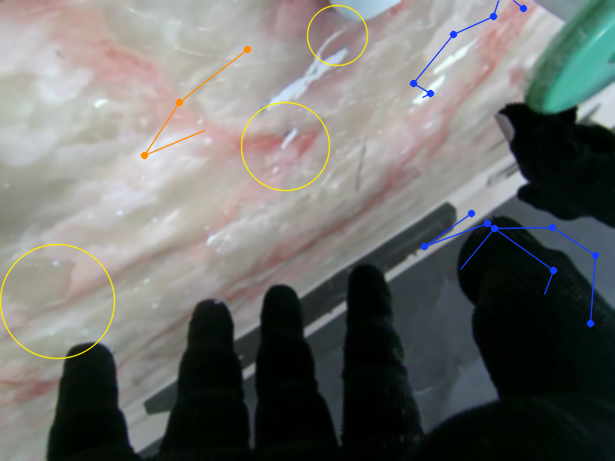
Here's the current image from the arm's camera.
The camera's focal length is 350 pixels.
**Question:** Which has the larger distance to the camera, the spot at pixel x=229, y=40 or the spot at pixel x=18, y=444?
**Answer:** The spot at pixel x=18, y=444

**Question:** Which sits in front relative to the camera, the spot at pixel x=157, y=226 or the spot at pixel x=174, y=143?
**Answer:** The spot at pixel x=174, y=143

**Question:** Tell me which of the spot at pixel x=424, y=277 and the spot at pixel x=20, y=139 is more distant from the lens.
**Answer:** The spot at pixel x=424, y=277

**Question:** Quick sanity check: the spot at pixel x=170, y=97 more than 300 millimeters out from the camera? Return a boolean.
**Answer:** False

